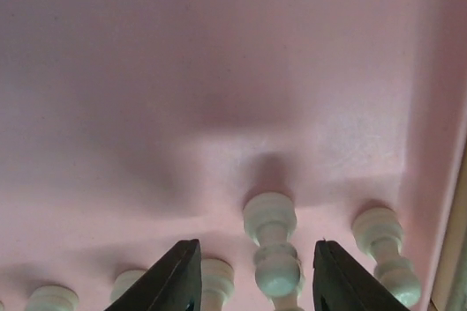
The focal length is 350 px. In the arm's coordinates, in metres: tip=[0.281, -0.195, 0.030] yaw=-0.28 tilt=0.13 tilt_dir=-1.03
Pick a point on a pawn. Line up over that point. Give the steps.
Pawn: at (378, 232)
Where the gripper would land: (258, 261)
Gap right in the picture ≈ 0.037 m
Gap up in the picture ≈ 0.000 m
Picture right, in the arm's axes = (cos(yaw), sin(yaw)) = (cos(-0.28), sin(-0.28)) = (0.961, -0.276)
Picture up, in the arm's axes = (-sin(yaw), cos(yaw)) = (0.276, 0.961)
Move = gap right × picture right + gap up × picture up = 0.037 × (0.961, -0.276) + 0.000 × (0.276, 0.961) = (0.036, -0.010) m
New position = tip + move = (0.281, -0.195) + (0.036, -0.010) = (0.317, -0.205) m
Length of the move = √(0.036² + (-0.010)²) = 0.037 m
Already lined up (within 0.02 m)? 0.037 ≥ 0.02, so no
